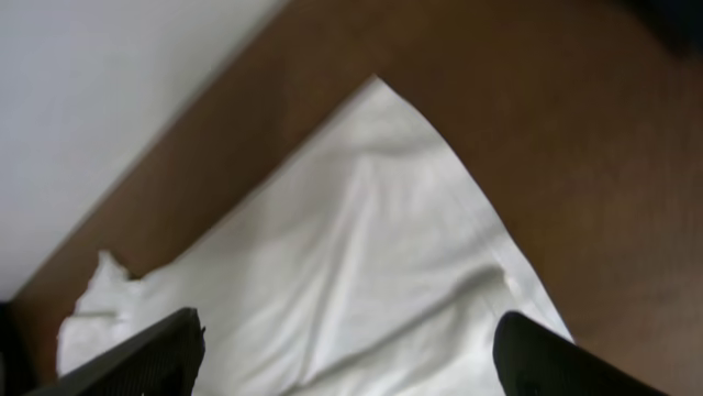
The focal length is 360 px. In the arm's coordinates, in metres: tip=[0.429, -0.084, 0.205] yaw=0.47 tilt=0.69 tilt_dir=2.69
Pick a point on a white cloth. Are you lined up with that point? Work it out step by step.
White cloth: pixel (367, 230)
Spot straight below the gripper: (469, 266)
Gap right in the picture ≈ -0.089 m
Gap up in the picture ≈ 0.028 m
Picture right, in the arm's axes = (cos(yaw), sin(yaw)) = (cos(0.47), sin(0.47)) = (0.892, 0.453)
Picture up, in the arm's axes = (-sin(yaw), cos(yaw)) = (-0.453, 0.892)
Move = gap right × picture right + gap up × picture up = -0.089 × (0.892, 0.453) + 0.028 × (-0.453, 0.892) = (-0.092, -0.015) m
New position = tip + move = (0.429, -0.084) + (-0.092, -0.015) = (0.337, -0.099) m
Distance to move = √((-0.092)² + (-0.015)²) = 0.093 m
Lined up (within 0.02 m)? 0.093 ≥ 0.02, so no
